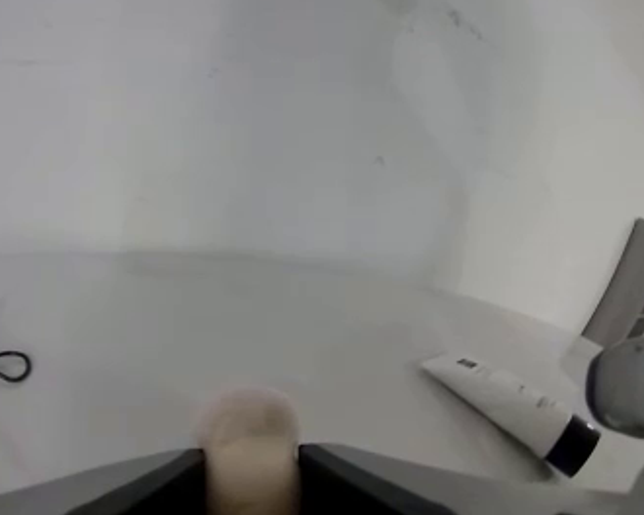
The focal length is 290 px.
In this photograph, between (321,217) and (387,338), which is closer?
(387,338)

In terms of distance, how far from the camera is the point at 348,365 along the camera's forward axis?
0.578ft

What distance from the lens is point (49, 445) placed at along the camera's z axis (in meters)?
0.06

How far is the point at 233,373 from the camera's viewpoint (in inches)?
5.44

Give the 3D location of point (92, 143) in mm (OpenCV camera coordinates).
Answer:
(-183, -106, 194)

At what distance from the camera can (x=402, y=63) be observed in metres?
0.30

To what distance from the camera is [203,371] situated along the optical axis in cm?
13.2

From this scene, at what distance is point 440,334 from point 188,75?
0.31 metres

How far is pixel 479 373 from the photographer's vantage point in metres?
0.19

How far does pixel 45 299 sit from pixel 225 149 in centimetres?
19.3

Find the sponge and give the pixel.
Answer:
(248, 422)

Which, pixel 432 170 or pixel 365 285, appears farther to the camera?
pixel 432 170

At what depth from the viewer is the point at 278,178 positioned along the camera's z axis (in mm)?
282

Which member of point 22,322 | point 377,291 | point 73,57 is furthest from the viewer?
point 377,291

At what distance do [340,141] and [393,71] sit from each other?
0.322ft

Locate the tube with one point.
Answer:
[504, 406]

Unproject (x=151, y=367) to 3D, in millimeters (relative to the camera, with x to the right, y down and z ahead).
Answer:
(-83, 54, 121)

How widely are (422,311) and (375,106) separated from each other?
0.688 feet

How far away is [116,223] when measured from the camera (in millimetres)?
222
